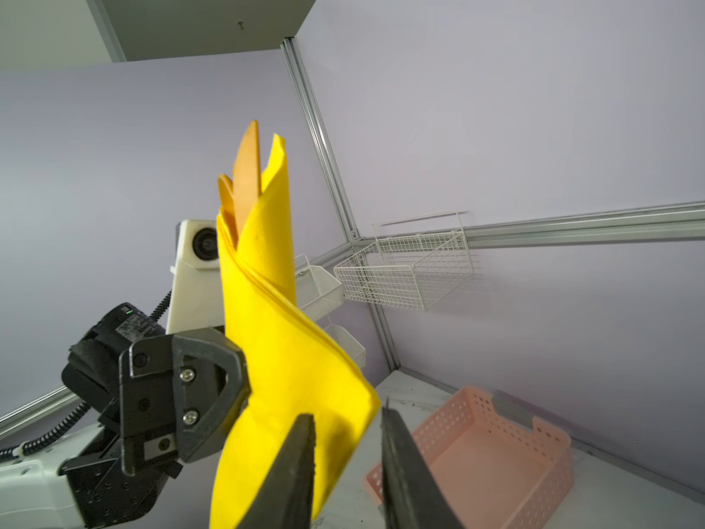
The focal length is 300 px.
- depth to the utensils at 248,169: 12.6 centimeters
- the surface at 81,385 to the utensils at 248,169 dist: 24.0 centimeters
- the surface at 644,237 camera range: 38.3 centimeters
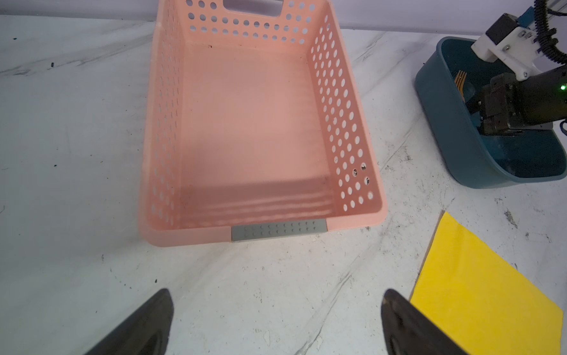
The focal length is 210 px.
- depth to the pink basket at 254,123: 29.7 centimeters
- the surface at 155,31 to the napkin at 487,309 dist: 49.0 centimeters
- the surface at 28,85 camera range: 24.6 centimeters
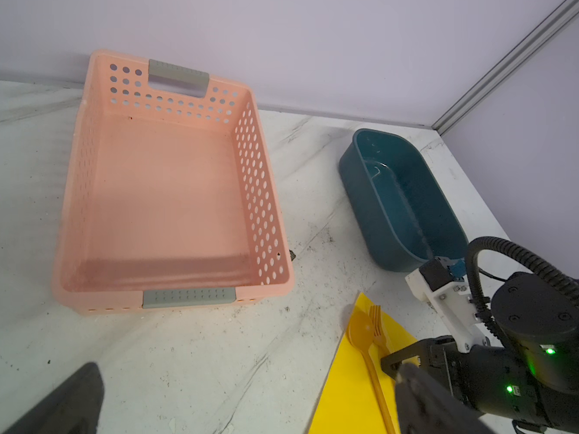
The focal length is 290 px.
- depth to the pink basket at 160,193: 36.2 centimeters
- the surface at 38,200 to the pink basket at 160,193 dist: 13.0 centimeters
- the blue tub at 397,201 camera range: 59.0 centimeters
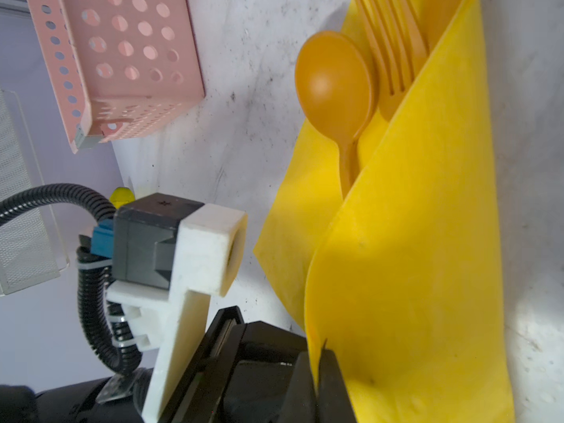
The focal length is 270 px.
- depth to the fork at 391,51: 9.8 centimeters
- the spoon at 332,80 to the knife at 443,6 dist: 4.6 centimeters
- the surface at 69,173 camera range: 58.1 centimeters
